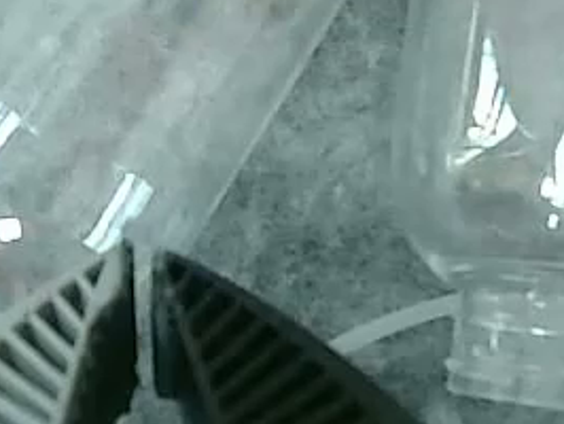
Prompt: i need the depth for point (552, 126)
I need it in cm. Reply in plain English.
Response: Looking through the camera, point (552, 126) is about 14cm away.

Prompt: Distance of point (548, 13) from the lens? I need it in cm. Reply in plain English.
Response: The depth of point (548, 13) is 15cm.

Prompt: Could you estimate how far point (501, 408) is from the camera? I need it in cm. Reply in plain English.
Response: In this image, the depth of point (501, 408) is roughly 16cm.

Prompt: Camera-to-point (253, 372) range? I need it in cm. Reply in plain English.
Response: Point (253, 372) is at a depth of 11cm.

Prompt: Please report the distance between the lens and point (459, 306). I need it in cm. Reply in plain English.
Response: From the viewpoint of this photo, point (459, 306) is 17cm away.

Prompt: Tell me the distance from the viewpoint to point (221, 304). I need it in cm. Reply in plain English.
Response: Along the camera's viewing axis, point (221, 304) is 12cm out.

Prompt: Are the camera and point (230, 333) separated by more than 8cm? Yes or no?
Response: Yes

